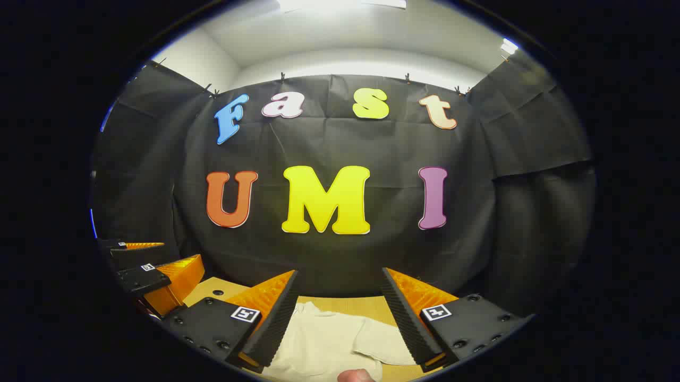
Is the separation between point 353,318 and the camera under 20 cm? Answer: Nope.
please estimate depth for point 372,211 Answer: Around 67.9 cm.
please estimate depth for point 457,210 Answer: Around 67.7 cm.
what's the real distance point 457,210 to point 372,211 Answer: Around 42.7 cm.
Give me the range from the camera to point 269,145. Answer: Around 71.2 cm.
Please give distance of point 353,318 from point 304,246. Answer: Around 37.7 cm.
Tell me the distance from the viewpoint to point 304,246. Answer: Around 65.8 cm.
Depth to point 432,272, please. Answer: Around 64.9 cm.
